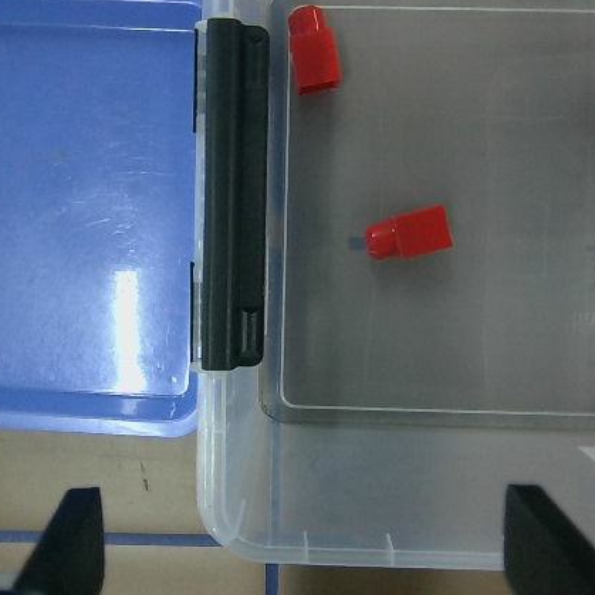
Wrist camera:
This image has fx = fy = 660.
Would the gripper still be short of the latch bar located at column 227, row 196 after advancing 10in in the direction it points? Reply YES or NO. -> NO
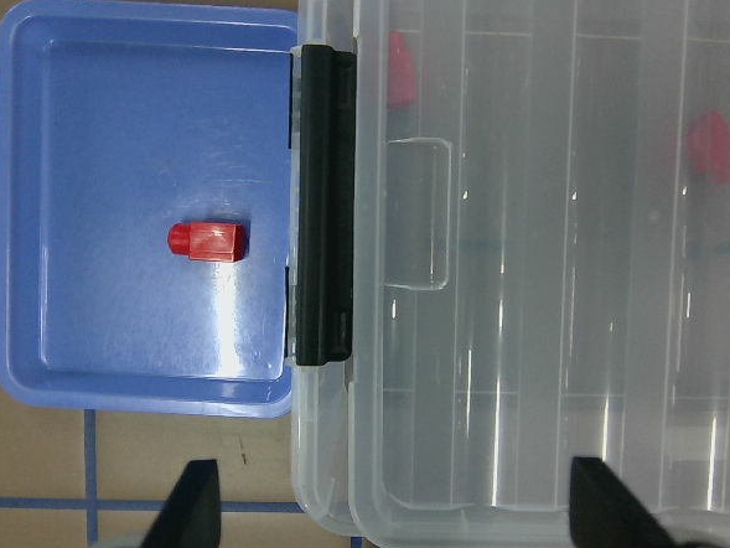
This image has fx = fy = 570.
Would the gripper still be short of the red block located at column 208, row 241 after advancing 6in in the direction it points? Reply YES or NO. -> YES
